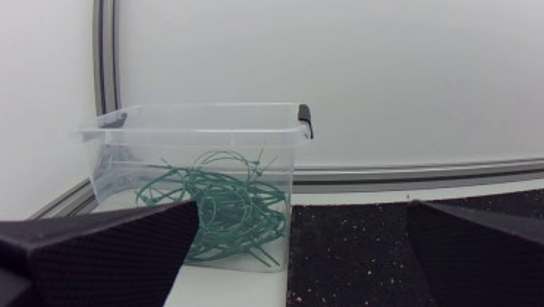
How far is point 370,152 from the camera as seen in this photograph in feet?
2.05

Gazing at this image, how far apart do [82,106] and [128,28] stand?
178 millimetres

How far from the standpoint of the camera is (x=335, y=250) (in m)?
0.40

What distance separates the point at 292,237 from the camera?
0.43 m

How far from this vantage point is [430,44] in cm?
55.5

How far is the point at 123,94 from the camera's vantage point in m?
0.63

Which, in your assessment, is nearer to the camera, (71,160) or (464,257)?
(464,257)

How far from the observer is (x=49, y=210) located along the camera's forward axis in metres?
0.43

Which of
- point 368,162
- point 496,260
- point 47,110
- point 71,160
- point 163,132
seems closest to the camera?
point 496,260

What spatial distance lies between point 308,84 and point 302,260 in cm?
33.6

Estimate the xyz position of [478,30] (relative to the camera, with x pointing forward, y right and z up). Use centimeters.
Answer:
(53.5, 40.9, 23.9)

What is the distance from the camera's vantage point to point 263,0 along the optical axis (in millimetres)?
558

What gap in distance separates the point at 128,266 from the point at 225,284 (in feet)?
1.03

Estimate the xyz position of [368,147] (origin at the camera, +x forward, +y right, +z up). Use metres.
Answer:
(0.624, 0.186, 0.010)

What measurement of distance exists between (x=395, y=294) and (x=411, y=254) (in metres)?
0.08

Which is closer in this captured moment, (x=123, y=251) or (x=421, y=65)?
(x=123, y=251)

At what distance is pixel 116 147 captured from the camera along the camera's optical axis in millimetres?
346

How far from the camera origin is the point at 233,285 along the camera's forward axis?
1.161ft

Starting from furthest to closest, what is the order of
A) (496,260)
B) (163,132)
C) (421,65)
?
(421,65), (163,132), (496,260)

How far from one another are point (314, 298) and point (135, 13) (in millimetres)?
588

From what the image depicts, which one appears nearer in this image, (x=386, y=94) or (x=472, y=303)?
(x=472, y=303)

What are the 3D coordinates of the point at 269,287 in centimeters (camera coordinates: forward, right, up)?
(35.2, -0.5, -15.0)

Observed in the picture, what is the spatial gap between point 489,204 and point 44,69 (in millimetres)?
764
